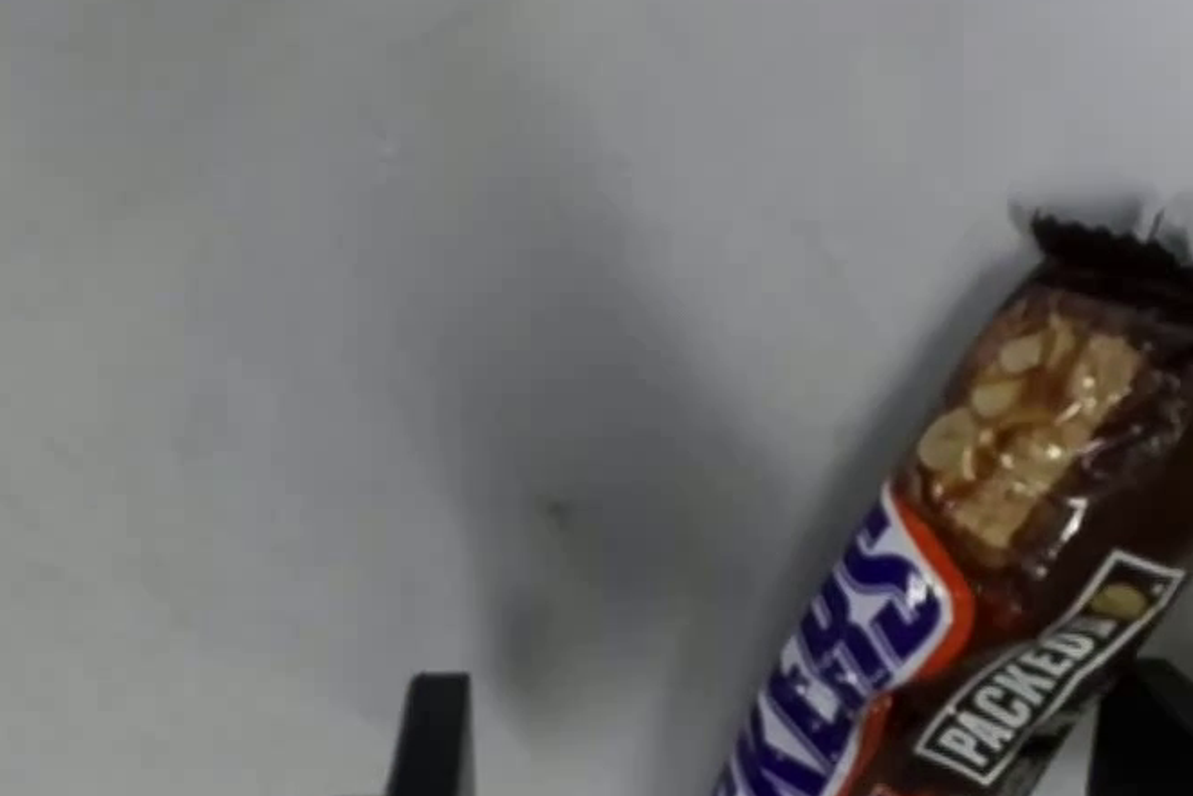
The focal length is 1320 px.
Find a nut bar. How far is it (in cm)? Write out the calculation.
Location: (1103, 439)
Edges: (845, 552), (1091, 697)
Apparent size = √((1091 − 845)² + (697 − 552)²) = 286 px
Physical size ≈ 3.2 cm
Distance = focal length × physical size ÷ apparent size = 1320 × 3.2 ÷ 286 = 14.8 cm
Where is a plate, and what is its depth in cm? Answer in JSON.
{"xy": [181, 336], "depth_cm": 16.5}
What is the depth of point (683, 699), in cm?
17.6
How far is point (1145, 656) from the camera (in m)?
0.153
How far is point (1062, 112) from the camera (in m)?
0.151
